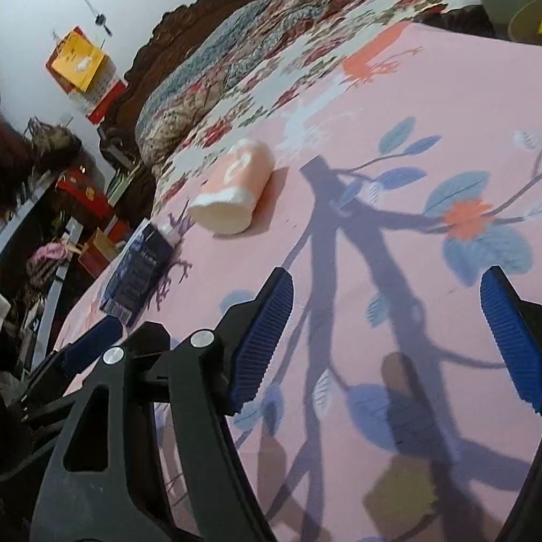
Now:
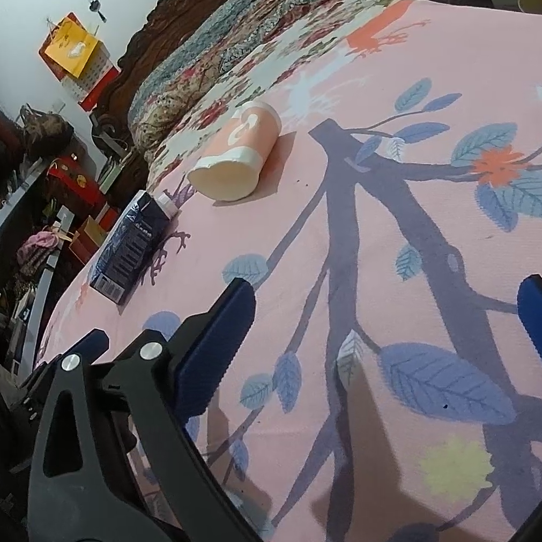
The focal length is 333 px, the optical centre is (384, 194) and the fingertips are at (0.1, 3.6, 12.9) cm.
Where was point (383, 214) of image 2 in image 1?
[359, 261]
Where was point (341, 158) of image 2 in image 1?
[327, 201]
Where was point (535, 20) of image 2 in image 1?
[522, 52]
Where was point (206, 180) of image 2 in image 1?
[204, 216]
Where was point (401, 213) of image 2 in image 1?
[375, 261]
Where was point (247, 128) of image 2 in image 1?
[241, 167]
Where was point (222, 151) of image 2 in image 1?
[218, 189]
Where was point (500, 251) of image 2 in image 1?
[459, 306]
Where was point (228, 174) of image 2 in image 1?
[223, 212]
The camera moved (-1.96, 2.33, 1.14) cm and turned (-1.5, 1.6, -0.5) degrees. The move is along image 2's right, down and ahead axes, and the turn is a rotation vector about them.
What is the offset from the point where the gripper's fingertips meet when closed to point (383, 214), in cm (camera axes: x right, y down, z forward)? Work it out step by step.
In image 1: (359, 261)
Lens distortion: small
Corrected for the turn = (359, 261) rotated by (1.5, -1.6, 0.5) degrees = (349, 252)
Shift in y = 252 - 214 = 38 px
Pixels from centre = 252 - 194 = 58 px
Depth = (focal length * move down - pixels from centre * move ahead) / shift = (333 * 2.33 - 58 * 1.14) / 38 = (775.89 - 66.12) / 38 = 709.77 / 38 = 18.7 cm
Right of the camera = (x - centre x) * depth / focal length = (383 - 384) * 18.7 / 333 = -0.1 cm
Down from the camera = (y - centre y) * depth / focal length = (214 - 194) * 18.7 / 333 = 1.1 cm
Offset = (right, down, depth) - fingertips = (-0.1, 1.1, 18.7) - (0.1, 3.6, 12.9) = (-0.2, -2.5, 5.8) cm
Would the fingertips close on that exact spot? no
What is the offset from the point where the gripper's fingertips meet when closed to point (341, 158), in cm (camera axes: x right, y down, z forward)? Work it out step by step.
In image 1: (327, 201)
Lens distortion: small
Corrected for the turn = (327, 201) rotated by (1.5, -1.6, 0.5) degrees = (317, 192)
Shift in y = 192 - 158 = 34 px
Pixels from centre = 192 - 194 = -2 px
Depth = (focal length * move down - pixels from centre * move ahead) / shift = (333 * 2.33 - (-2) * 1.14) / 34 = (775.89 - (-2.28)) / 34 = 778.17 / 34 = 22.9 cm
Right of the camera = (x - centre x) * depth / focal length = (341 - 384) * 22.9 / 333 = -3.0 cm
Down from the camera = (y - centre y) * depth / focal length = (158 - 194) * 22.9 / 333 = -2.5 cm
Offset = (right, down, depth) - fingertips = (-3.0, -2.5, 22.9) - (0.1, 3.6, 12.9) = (-3.1, -6.1, 10.0) cm
Would the fingertips close on that exact spot? no
